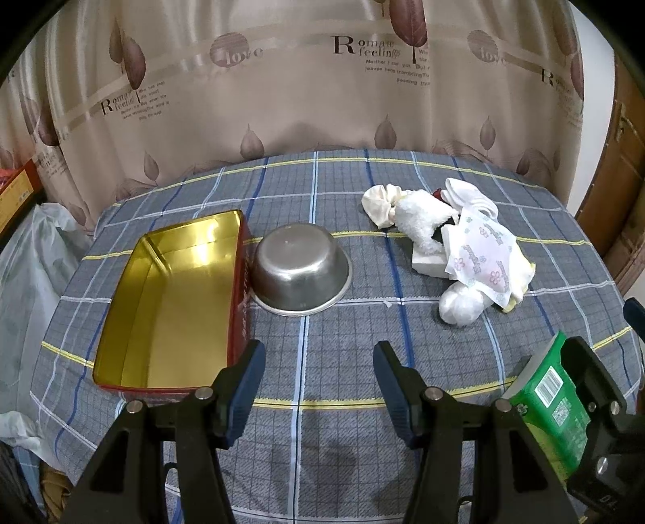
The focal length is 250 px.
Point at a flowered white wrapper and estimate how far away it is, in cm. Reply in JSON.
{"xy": [484, 252], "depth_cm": 22.0}
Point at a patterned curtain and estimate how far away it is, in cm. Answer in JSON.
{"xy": [323, 101], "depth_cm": 39.7}
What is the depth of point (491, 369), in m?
0.196
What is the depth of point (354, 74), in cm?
35.2
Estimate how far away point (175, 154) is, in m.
0.462
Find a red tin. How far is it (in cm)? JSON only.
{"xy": [173, 306], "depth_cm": 27.8}
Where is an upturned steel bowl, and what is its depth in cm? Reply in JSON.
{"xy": [300, 268], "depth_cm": 25.1}
